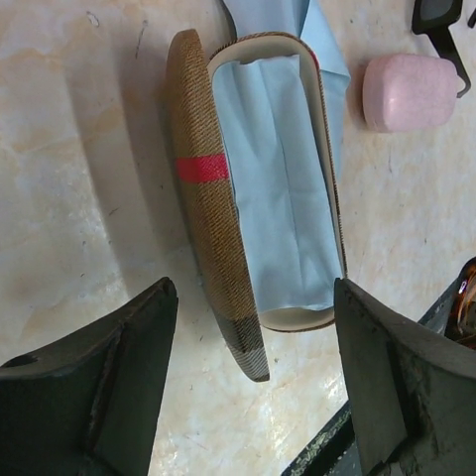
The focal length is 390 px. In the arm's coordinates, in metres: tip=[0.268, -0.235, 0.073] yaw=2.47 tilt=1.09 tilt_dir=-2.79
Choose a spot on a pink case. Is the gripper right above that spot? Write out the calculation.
Pink case: at (410, 89)
Going straight down, the gripper lands at: (234, 285)
Error right in the picture ≈ 0.194 m
Error up in the picture ≈ 0.134 m
Picture right, in the arm's axes = (cos(yaw), sin(yaw)) = (cos(2.47), sin(2.47)) = (-0.783, 0.622)
Picture up, in the arm's axes = (-sin(yaw), cos(yaw)) = (-0.622, -0.783)
Move = error right × picture right + error up × picture up = 0.194 × (-0.783, 0.622) + 0.134 × (-0.622, -0.783) = (-0.235, 0.016) m
New position = tip + move = (0.268, -0.235) + (-0.235, 0.016) = (0.033, -0.219) m
Length of the move = √((-0.235)² + 0.016²) = 0.236 m
Lined up (within 0.02 m)? 0.236 ≥ 0.02, so no
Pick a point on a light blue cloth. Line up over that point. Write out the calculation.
Light blue cloth: at (289, 237)
Going straight down, the gripper lands at: (234, 285)
Error right in the picture ≈ 0.058 m
Error up in the picture ≈ 0.020 m
Picture right, in the arm's axes = (cos(yaw), sin(yaw)) = (cos(2.47), sin(2.47)) = (-0.783, 0.622)
Picture up, in the arm's axes = (-sin(yaw), cos(yaw)) = (-0.622, -0.783)
Move = error right × picture right + error up × picture up = 0.058 × (-0.783, 0.622) + 0.020 × (-0.622, -0.783) = (-0.058, 0.020) m
New position = tip + move = (0.268, -0.235) + (-0.058, 0.020) = (0.210, -0.215) m
Length of the move = √((-0.058)² + 0.020²) = 0.061 m
Lined up already (within 0.02 m)? 0.061 ≥ 0.02, so no
